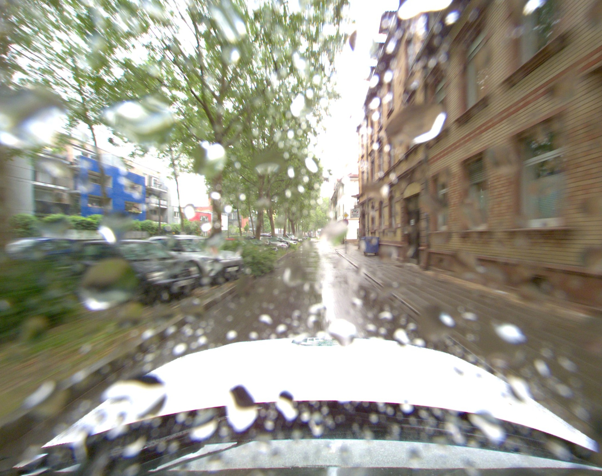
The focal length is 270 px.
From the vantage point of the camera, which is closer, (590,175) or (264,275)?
(590,175)

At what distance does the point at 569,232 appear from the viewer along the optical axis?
4.59m

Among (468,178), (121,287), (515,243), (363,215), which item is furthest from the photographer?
(363,215)

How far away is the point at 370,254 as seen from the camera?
19.0 metres

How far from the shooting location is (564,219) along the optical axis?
4669 mm

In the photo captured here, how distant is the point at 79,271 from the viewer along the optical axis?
196 inches

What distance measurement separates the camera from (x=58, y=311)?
479 centimetres

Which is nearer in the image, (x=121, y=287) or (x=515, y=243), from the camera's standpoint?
(x=515, y=243)

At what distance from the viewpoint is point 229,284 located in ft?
27.4

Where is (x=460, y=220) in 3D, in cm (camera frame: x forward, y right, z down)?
(814, 487, -52)

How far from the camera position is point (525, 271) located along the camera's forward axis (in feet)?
18.7

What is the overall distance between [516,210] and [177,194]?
86.4 feet

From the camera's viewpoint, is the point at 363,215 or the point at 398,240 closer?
the point at 398,240

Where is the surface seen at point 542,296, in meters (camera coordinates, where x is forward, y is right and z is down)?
(5.16, 4.72, 1.13)

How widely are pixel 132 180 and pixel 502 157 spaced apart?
44.2m

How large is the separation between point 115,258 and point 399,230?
40.1 feet

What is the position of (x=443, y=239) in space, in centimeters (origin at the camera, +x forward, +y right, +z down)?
(928, 495, 5)

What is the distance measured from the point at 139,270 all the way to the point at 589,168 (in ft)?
28.6

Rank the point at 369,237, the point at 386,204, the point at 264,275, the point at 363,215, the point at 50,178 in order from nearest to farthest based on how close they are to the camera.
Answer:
the point at 264,275 → the point at 386,204 → the point at 369,237 → the point at 363,215 → the point at 50,178

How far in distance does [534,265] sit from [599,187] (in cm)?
186

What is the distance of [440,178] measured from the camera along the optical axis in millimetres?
9866

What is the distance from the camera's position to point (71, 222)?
26135 mm

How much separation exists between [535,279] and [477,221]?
2.78 meters
